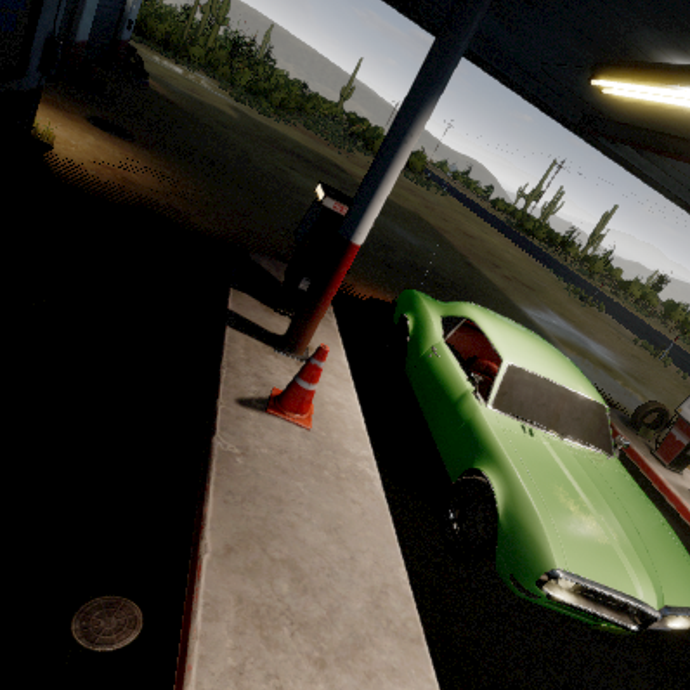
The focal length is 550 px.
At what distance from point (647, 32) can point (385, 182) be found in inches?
96.8

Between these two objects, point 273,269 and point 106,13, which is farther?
point 106,13

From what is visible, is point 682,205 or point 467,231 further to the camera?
point 467,231

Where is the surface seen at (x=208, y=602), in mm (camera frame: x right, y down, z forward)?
(-721, 1379, 2976)

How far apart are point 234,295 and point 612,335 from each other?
18865 mm

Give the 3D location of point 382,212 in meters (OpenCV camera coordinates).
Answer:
(1.40, -4.81, 20.30)

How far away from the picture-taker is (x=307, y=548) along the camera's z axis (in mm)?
3644

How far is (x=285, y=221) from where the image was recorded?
37.3 ft

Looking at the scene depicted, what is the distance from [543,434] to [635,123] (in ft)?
16.7

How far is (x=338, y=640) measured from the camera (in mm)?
3134

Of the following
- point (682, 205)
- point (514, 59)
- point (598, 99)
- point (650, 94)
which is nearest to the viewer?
point (650, 94)

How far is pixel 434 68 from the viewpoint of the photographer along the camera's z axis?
4.83m

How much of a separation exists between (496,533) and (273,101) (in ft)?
121

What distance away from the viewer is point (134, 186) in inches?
347

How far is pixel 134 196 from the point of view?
27.8ft

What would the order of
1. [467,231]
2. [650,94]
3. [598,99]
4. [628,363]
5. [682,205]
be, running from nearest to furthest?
[650,94] < [598,99] < [682,205] < [628,363] < [467,231]

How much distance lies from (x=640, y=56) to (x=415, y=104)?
2199mm

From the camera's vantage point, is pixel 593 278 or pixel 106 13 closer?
pixel 106 13

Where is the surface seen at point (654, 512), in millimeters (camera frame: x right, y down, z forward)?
(2899, 1564, 4955)

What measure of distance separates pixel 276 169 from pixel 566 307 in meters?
12.6

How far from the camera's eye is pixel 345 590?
11.4 feet

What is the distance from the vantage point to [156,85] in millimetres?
19195

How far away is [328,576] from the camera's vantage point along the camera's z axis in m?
3.52
